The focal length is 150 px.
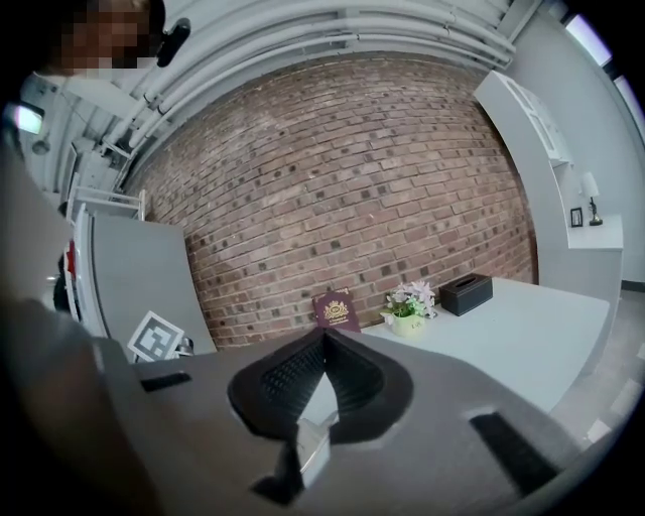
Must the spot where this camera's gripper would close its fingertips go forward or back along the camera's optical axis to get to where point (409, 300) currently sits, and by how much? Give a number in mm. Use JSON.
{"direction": "forward", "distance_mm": 362}

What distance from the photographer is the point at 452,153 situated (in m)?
0.591

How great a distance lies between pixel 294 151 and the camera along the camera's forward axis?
68.0 cm

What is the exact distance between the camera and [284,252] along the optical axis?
694 millimetres

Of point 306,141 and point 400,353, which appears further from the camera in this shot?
point 306,141

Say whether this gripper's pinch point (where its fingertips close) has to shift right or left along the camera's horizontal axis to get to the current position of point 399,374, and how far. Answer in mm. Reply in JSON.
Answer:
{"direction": "right", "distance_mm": 38}

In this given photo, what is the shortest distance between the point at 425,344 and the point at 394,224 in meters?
0.489

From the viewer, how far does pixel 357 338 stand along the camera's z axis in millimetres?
89

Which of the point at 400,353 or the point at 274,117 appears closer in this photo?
the point at 400,353

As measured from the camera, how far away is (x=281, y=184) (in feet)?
2.263

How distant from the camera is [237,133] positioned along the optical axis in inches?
28.19

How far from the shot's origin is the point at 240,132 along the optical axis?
0.714m

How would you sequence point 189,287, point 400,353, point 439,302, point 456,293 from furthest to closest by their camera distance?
point 189,287 > point 439,302 > point 456,293 > point 400,353

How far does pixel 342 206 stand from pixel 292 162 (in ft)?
1.100

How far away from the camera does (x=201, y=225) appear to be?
74.7 cm

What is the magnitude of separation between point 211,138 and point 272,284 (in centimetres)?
106.3

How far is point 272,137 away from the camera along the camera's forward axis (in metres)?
0.691

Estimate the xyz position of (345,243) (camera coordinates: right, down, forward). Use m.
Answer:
(0.089, -0.043, 0.664)

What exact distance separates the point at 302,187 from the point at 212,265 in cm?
65.3

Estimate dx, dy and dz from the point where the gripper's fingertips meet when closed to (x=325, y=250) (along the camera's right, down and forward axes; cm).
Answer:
(0.8, -6.5, 56.7)

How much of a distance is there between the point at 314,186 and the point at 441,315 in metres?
0.783

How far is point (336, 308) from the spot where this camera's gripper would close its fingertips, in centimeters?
52.2

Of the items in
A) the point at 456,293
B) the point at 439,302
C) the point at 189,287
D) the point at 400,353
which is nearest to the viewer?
the point at 400,353

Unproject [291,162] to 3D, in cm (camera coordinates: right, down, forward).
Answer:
(-16.4, -44.9, 68.3)

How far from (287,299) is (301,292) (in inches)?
3.16

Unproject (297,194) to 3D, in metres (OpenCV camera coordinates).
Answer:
(-0.127, -0.278, 0.682)
